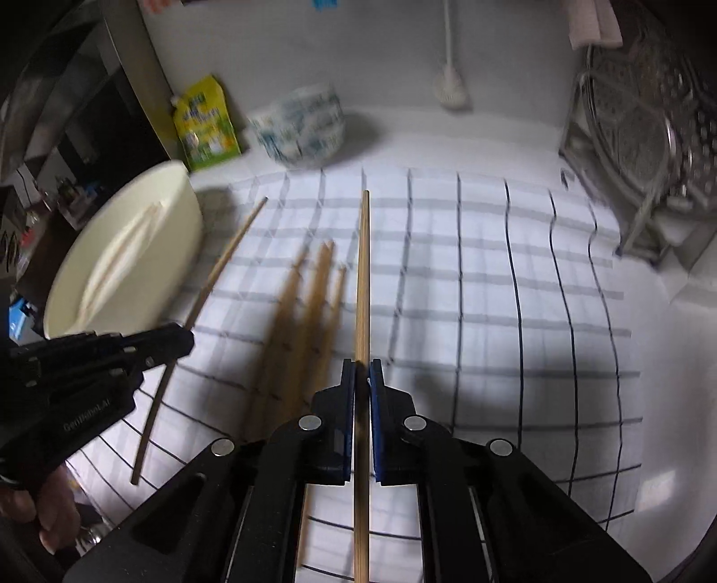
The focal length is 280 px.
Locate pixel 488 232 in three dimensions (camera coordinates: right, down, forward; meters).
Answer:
(0.117, -0.067, 0.226)

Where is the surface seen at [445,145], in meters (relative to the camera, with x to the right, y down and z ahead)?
(0.119, -0.224, 0.326)

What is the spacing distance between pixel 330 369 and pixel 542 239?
0.219m

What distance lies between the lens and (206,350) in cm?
20.7

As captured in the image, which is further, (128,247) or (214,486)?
(128,247)

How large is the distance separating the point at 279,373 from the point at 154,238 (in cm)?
16.6

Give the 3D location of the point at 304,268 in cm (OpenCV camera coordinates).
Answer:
(-4.8, -3.2, 23.6)

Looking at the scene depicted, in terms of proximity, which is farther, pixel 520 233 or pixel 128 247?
pixel 128 247

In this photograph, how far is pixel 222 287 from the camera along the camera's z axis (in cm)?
24.0

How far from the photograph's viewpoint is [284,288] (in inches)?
8.89

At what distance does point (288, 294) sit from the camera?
22.2 cm

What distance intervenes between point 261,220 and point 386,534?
0.304 meters

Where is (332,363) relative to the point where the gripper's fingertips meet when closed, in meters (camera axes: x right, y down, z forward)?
(-0.020, 0.003, 0.058)

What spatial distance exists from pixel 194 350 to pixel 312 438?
18.9 centimetres

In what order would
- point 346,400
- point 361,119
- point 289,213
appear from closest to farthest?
1. point 346,400
2. point 289,213
3. point 361,119

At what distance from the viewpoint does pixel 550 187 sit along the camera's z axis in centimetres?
25.9

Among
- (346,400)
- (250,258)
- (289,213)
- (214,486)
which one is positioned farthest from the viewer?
(289,213)

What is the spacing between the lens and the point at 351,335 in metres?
0.196

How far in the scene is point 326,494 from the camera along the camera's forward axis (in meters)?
0.141

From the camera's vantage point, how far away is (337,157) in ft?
1.102

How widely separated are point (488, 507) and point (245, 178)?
439mm

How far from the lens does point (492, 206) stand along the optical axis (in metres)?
0.221

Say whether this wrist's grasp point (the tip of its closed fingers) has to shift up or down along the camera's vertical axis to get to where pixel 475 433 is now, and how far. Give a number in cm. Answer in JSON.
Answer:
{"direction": "down", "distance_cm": 4.3}

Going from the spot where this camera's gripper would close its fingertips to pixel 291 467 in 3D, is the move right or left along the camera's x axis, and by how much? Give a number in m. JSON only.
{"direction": "left", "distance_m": 0.018}

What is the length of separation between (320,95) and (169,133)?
333 millimetres

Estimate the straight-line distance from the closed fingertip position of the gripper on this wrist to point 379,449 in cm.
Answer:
5.8

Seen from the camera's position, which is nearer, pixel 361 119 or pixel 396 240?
pixel 396 240
